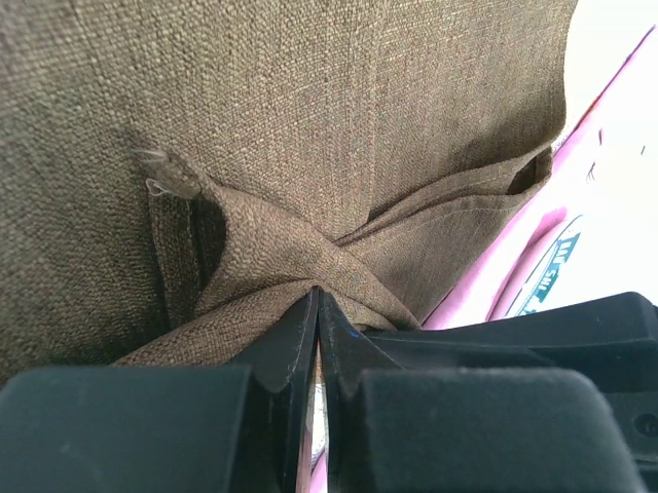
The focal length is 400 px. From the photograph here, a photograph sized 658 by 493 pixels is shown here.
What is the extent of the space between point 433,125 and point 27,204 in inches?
5.41

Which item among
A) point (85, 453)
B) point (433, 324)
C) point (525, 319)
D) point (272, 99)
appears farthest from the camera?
point (433, 324)

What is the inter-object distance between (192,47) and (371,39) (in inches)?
2.21

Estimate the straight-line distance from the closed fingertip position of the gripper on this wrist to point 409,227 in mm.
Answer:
53

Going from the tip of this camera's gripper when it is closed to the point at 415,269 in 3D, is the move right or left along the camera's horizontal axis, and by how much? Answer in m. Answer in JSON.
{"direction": "right", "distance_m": 0.048}

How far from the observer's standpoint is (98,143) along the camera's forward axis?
0.248 ft

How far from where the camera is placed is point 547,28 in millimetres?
185

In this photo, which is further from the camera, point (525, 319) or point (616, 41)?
point (616, 41)

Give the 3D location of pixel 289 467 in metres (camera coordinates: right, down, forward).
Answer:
(-0.005, 0.035, 0.064)

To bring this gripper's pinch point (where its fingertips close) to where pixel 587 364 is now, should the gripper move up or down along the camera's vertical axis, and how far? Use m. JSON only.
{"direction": "down", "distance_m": 0.027}

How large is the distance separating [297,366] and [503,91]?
17.2cm

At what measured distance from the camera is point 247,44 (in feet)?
0.286

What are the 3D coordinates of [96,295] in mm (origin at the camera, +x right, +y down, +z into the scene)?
(-50, 10, 88)

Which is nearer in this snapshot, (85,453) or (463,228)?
(85,453)

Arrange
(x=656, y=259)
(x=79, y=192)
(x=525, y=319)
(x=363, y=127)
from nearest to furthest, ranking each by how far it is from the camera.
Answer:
1. (x=79, y=192)
2. (x=363, y=127)
3. (x=525, y=319)
4. (x=656, y=259)

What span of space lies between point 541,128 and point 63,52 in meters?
0.232

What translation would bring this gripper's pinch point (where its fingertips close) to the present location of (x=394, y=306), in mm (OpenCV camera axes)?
(36, 8, 39)

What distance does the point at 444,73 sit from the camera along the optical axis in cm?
14.8

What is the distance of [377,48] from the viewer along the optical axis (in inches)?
4.60

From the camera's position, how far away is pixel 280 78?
0.321 ft

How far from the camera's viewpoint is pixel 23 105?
0.214 ft

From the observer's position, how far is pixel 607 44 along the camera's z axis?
0.915 feet

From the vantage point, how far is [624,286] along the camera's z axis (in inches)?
28.91

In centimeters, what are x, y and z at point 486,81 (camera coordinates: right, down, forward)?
(7.2, -7.3, 17.3)

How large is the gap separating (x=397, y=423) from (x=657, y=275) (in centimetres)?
90.8

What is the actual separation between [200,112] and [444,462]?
0.081 m

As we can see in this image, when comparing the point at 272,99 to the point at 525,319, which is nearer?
the point at 272,99
